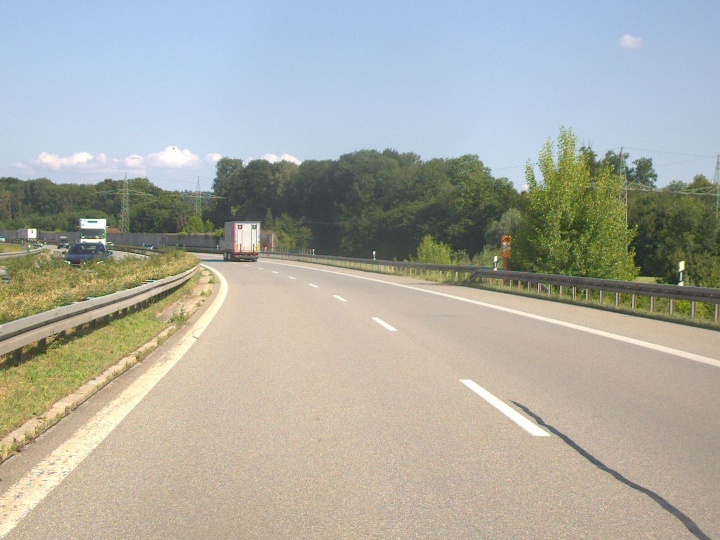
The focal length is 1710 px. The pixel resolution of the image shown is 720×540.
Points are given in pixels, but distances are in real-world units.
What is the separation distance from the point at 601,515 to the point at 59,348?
39.8ft

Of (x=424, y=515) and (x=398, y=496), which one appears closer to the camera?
(x=424, y=515)

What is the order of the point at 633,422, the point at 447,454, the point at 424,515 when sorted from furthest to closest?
the point at 633,422
the point at 447,454
the point at 424,515

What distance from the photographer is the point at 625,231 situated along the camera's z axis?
6760cm

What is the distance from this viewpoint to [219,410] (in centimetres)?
1614

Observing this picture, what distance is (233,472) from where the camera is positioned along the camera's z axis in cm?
1162

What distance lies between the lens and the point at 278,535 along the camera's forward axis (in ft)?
30.0

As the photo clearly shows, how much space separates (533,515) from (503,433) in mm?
4283

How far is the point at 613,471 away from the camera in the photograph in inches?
463

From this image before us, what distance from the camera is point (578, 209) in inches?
2666

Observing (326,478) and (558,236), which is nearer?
(326,478)

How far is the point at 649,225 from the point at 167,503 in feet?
198

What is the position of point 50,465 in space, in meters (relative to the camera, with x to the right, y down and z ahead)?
(-2.16, 1.36, 11.95)

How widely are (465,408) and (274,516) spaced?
6.76 meters

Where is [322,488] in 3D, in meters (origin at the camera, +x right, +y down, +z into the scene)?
(-0.24, 1.38, 10.91)

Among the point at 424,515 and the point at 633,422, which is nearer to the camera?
the point at 424,515

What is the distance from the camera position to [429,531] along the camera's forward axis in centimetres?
923

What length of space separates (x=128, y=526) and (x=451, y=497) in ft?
7.09

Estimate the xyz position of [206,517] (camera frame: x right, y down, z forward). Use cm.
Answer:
(-87, 139, 966)

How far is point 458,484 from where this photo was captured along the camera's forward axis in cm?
1108

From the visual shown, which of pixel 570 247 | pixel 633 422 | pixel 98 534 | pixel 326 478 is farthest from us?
pixel 570 247

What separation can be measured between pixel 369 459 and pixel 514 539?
350cm

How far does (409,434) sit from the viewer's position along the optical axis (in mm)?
13954
